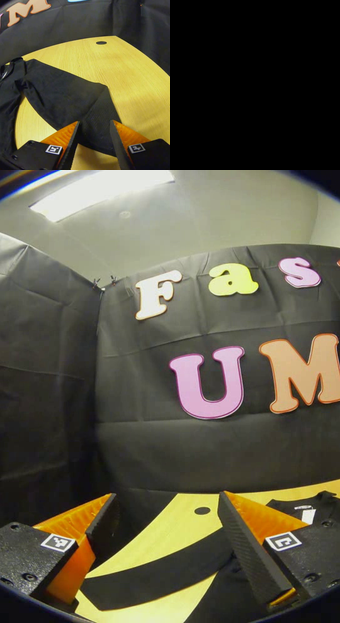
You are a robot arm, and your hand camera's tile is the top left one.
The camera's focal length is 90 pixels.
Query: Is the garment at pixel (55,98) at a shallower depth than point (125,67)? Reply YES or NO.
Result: YES
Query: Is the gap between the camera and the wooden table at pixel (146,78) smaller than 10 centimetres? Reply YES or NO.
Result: NO
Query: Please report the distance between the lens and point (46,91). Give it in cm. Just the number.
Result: 22.7
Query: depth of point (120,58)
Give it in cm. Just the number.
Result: 30.1
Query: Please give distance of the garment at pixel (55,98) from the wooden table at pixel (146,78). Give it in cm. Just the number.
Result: 23.9
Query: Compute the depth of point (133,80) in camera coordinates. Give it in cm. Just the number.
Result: 21.6
